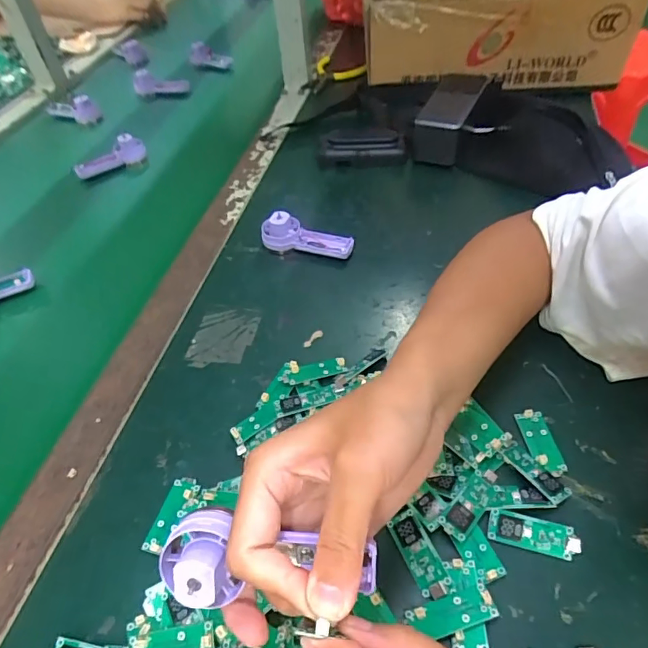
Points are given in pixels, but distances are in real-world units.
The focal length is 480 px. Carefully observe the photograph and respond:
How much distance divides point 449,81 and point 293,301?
1.381ft

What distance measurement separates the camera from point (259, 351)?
0.403 meters

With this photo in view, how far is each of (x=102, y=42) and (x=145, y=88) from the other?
259mm

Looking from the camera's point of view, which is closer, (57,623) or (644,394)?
(57,623)

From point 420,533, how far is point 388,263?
0.267m

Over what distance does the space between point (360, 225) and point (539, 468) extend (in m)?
0.305

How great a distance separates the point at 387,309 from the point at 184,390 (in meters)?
0.187

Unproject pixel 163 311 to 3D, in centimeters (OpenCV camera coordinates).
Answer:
(-14.8, -1.1, 44.5)

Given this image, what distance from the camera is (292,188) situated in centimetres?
56.1

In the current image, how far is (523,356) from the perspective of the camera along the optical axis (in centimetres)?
38.0

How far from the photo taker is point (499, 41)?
2.091 feet

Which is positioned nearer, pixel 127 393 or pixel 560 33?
pixel 127 393

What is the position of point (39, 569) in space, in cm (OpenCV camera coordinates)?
(-17.9, 15.4, 28.9)

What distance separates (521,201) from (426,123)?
0.135 m

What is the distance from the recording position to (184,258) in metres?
0.496

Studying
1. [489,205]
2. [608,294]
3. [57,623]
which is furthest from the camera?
[489,205]

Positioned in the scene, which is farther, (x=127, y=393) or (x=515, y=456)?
(x=127, y=393)

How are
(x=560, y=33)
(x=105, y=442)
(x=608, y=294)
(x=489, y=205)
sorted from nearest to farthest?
(x=608, y=294) → (x=105, y=442) → (x=489, y=205) → (x=560, y=33)

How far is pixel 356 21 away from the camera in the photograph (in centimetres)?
90.2

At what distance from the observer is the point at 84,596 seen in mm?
275

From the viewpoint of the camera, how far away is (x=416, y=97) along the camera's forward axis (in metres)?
0.674

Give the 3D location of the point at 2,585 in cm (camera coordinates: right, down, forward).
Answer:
(-19.7, 16.1, 28.1)

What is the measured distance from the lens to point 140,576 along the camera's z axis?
0.281 metres
